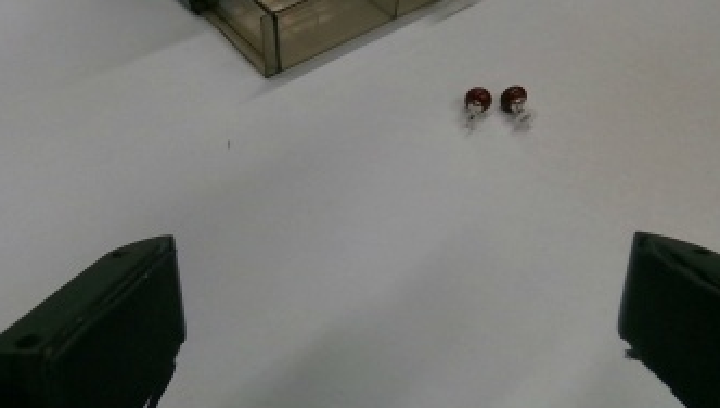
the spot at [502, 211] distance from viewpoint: 180 mm.
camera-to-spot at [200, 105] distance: 205 mm.
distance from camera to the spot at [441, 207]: 179 mm.
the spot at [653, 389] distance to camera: 142 mm.
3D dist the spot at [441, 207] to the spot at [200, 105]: 112 mm.
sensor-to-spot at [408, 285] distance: 158 mm.
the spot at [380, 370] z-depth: 140 mm.
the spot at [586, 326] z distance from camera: 153 mm.
